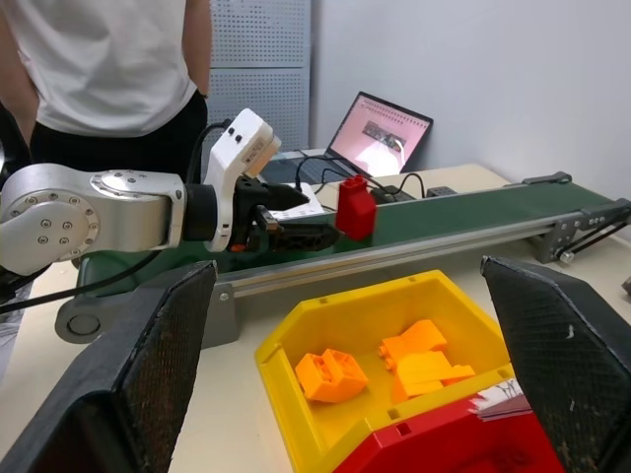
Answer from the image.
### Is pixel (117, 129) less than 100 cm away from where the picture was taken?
yes

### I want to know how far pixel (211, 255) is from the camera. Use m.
0.381 m

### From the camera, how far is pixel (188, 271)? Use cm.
8.9 cm

